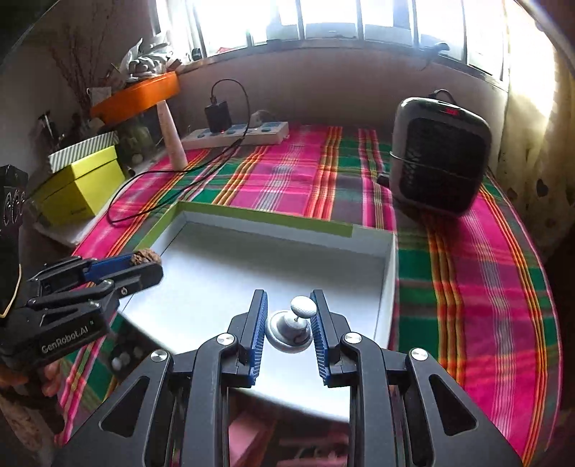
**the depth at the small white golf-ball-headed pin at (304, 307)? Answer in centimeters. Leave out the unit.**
9.6

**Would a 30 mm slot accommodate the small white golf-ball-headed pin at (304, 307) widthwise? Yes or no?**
yes

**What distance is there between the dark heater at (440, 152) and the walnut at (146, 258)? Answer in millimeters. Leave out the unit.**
293

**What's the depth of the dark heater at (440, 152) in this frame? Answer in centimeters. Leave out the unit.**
17.3

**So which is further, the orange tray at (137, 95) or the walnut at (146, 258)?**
orange tray

